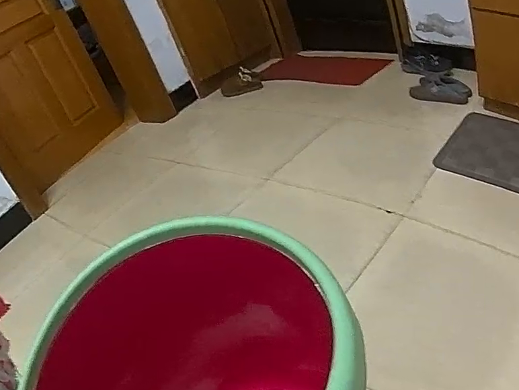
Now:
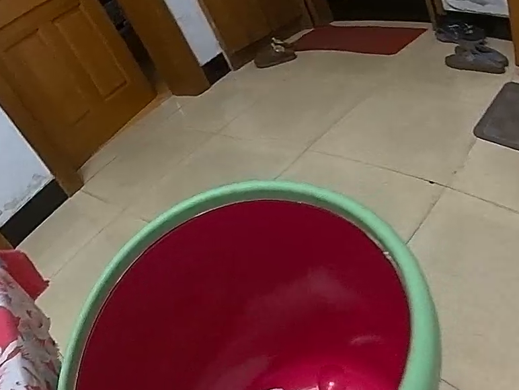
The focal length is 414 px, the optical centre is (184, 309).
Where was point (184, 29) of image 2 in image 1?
[154, 56]
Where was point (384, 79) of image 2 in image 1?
[347, 110]
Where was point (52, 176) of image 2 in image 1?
[18, 199]
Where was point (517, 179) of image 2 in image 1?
[474, 208]
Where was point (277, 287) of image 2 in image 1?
[223, 315]
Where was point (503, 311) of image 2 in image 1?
[456, 336]
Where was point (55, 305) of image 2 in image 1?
[15, 327]
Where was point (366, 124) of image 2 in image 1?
[326, 154]
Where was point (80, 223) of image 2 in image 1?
[43, 246]
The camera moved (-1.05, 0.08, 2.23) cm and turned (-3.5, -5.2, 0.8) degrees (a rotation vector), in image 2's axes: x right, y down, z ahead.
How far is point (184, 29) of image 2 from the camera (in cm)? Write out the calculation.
In image 1: (154, 56)
Lens distortion: too large to triangulate
Estimated depth ≈ 180.8 cm
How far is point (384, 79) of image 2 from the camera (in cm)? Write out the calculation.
In image 1: (347, 110)
Lens distortion: too large to triangulate
Estimated depth ≈ 134.1 cm
